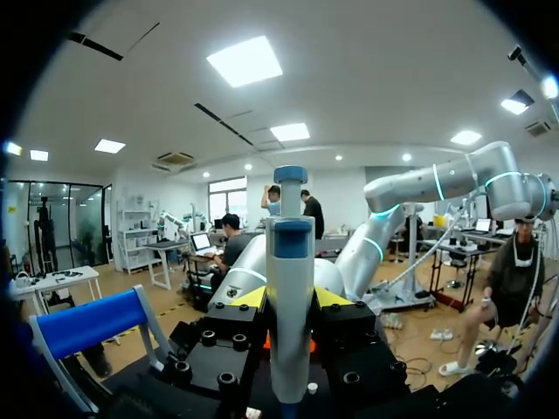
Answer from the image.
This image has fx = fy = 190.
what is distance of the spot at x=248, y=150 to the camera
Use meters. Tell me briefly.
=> Somewhere near 3.87 m.
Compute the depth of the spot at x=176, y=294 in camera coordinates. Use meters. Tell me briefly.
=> The camera is 2.35 m from the spot at x=176, y=294.
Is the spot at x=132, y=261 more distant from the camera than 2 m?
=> Yes.
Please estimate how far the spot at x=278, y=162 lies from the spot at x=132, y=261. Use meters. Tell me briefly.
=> About 4.41 m.
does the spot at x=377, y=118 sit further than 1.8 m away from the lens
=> Yes.
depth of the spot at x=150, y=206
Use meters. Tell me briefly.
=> That's 3.93 m.
